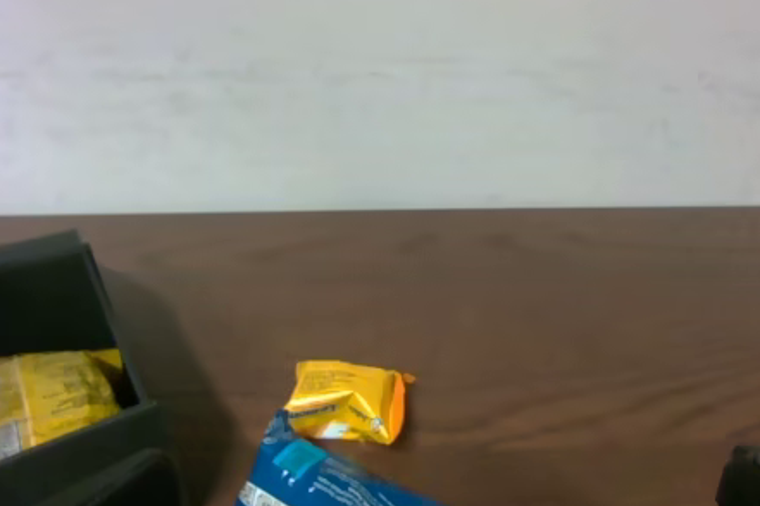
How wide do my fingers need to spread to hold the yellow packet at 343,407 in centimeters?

About 4.2 centimeters.

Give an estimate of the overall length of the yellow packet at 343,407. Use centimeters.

About 6.2 centimeters.

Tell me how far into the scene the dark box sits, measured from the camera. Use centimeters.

About 33.8 centimeters.

